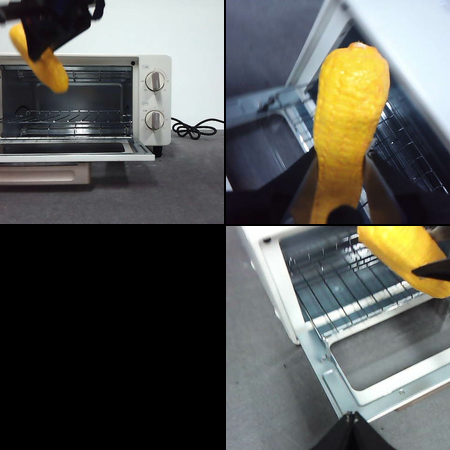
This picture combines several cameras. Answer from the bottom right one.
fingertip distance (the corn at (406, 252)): 22.0 cm
